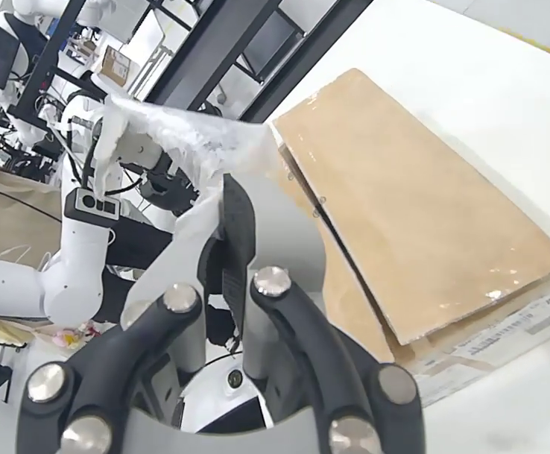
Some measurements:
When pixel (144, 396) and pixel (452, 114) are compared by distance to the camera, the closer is pixel (144, 396).
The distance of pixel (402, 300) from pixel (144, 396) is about 0.233 m.
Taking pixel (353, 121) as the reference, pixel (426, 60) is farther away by 0.178 m.
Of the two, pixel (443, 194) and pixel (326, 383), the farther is pixel (443, 194).
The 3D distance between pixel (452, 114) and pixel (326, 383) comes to 0.522 m.
